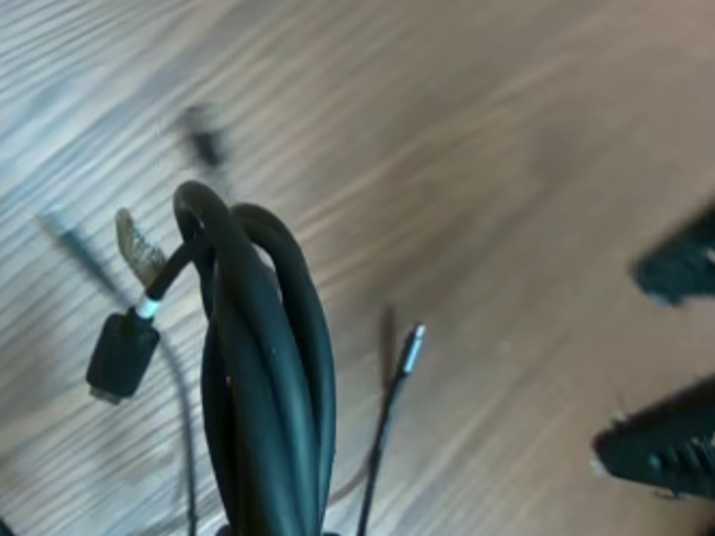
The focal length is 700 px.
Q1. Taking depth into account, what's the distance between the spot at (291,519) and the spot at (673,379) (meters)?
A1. 0.501 m

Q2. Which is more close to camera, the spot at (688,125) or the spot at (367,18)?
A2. The spot at (367,18)

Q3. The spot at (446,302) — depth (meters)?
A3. 0.427 m

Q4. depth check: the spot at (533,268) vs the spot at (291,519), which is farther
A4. The spot at (533,268)

